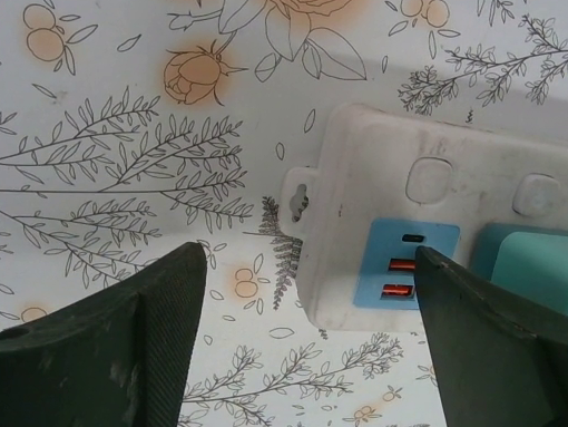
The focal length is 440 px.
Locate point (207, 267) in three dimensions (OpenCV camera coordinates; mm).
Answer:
(-27, 19, 157)

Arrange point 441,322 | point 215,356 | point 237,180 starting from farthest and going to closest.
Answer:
point 215,356 > point 237,180 > point 441,322

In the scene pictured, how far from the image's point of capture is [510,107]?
0.552 feet

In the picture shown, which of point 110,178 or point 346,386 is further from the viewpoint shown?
point 346,386

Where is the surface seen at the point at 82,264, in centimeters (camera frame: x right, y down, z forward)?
(-7.4, 1.9, 16.3)

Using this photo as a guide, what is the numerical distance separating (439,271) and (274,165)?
0.236ft

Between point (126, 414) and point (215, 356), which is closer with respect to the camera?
point (126, 414)

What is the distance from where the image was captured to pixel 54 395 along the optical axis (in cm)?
6.6

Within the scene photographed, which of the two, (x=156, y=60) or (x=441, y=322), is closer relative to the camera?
(x=441, y=322)

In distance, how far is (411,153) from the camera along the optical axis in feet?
0.446

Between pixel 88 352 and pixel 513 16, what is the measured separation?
173 millimetres

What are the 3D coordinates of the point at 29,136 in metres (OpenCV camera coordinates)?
(-0.083, -0.025, 0.145)

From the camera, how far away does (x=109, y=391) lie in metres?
0.084

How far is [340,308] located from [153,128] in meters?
0.089

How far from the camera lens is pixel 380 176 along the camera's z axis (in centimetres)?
13.7

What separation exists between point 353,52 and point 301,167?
45 mm

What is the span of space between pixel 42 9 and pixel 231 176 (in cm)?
7.8

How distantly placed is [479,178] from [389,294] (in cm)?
5.1

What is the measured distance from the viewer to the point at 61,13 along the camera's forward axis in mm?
133

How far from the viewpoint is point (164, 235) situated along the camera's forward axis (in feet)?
0.539

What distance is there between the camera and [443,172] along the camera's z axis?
14.0cm

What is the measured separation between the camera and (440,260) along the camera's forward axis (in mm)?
123

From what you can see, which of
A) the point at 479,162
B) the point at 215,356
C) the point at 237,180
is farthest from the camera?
the point at 215,356
